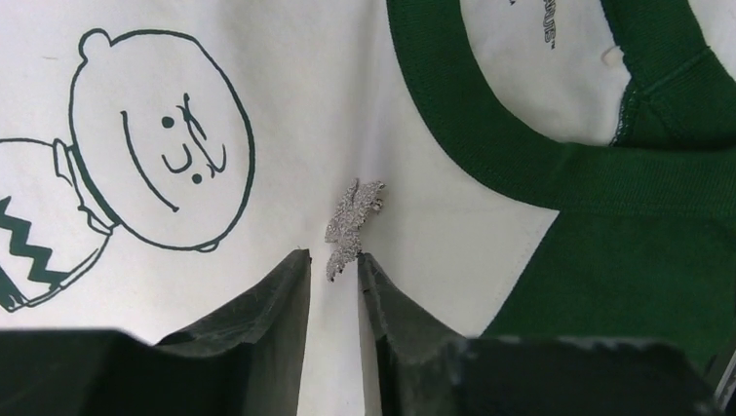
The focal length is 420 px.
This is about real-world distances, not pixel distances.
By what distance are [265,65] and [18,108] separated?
12.1 cm

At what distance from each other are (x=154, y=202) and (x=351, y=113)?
0.330 feet

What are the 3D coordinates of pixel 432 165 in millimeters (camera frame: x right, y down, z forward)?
(25, -17, 170)

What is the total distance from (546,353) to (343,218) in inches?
5.87

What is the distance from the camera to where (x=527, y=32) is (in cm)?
15.2

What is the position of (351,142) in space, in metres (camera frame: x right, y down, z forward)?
(-0.007, -0.026, 0.171)

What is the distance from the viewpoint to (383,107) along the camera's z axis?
0.544 ft

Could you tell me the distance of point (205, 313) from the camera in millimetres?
203

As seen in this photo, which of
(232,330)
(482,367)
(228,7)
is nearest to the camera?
(482,367)

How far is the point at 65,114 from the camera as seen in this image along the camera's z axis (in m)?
0.182

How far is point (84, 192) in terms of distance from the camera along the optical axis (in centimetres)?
19.2

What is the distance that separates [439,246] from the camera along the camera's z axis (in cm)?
17.9

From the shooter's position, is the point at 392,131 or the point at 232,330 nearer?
the point at 232,330

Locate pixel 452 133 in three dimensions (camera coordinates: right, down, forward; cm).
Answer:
(3.3, -2.9, 16.5)

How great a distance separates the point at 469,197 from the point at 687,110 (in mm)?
81

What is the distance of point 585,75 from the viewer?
6.09 inches

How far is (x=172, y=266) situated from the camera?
19.8 cm

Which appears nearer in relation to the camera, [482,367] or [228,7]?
[482,367]

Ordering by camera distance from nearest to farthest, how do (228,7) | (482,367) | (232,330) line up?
1. (482,367)
2. (232,330)
3. (228,7)

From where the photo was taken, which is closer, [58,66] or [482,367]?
[482,367]

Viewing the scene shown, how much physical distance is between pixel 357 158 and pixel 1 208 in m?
0.182

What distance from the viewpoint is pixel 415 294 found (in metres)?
0.187

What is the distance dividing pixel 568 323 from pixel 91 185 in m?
0.224
